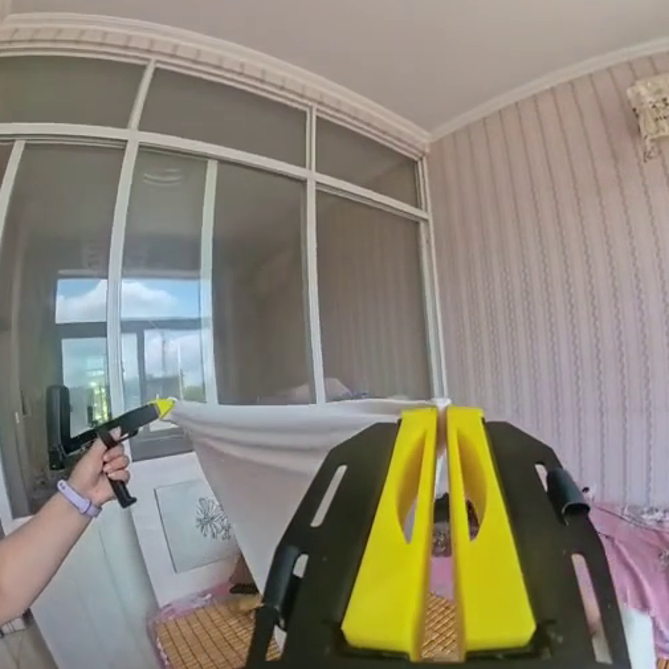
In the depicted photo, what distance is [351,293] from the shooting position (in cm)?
252.9

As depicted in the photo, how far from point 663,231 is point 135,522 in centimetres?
302.0

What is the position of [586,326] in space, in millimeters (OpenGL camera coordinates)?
(1396, 96, -1774)

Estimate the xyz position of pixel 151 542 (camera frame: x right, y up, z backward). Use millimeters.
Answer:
(-945, -924, -1544)

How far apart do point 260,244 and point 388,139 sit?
4.460 feet

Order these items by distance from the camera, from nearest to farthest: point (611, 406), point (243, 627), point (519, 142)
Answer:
1. point (243, 627)
2. point (611, 406)
3. point (519, 142)

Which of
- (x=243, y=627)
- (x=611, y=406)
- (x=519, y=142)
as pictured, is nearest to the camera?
(x=243, y=627)

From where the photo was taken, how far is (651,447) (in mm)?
1380

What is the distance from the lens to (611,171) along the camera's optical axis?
1.662 m

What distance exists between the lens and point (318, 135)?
243.3 cm

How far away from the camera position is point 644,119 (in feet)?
4.540

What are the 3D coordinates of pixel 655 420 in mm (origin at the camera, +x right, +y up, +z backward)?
(1633, -388, -1384)

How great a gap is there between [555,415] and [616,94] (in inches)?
81.70

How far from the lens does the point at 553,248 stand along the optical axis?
1.978 meters

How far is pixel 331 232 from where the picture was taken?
2485 mm

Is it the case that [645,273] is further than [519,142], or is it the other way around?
[519,142]

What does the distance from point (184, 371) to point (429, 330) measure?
1700 millimetres

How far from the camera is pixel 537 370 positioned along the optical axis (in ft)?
6.644

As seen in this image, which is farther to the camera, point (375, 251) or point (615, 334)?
point (375, 251)

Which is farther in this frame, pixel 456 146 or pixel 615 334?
pixel 456 146

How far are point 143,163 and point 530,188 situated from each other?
2.272 m

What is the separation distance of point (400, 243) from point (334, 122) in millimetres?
1014

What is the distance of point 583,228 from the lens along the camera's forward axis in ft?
5.939
